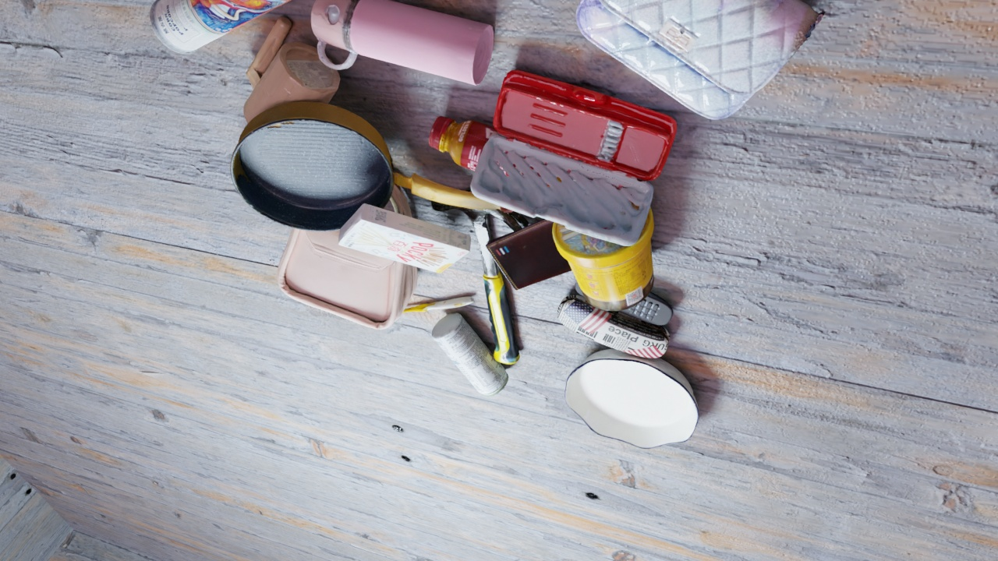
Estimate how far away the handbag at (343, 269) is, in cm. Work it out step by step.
Edge pixels: (394, 187), (393, 323)
Physical size ≈ 19.7 cm
Size in pixels = √((394 - 393)² + (323 - 187)²) = 136 px
Focal length ≈ 720 px
Distance = focal length × physical size / size in pixels = 720 × 19.7 / 136 = 104.3 cm
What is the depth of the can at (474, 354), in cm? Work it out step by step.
Edge pixels: (440, 319), (500, 391)
Physical size ≈ 15.2 cm
Size in pixels = √((500 - 440)² + (391 - 319)²) = 94 px
Distance = focal length × physical size / size in pixels = 720 × 15.2 / 94 = 116.4 cm
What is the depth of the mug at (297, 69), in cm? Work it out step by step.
Edge pixels: (286, 17), (247, 122)
Physical size ≈ 13.9 cm
Size in pixels = √((286 - 247)² + (122 - 17)²) = 112 px
Distance = focal length × physical size / size in pixels = 720 × 13.9 / 112 = 89.4 cm
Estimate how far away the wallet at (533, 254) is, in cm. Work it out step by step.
Edge pixels: (488, 250), (552, 224)
Physical size ≈ 9.1 cm
Size in pixels = √((552 - 488)² + (250 - 224)²) = 69 px
Distance = focal length × physical size / size in pixels = 720 × 9.1 / 69 = 95.0 cm
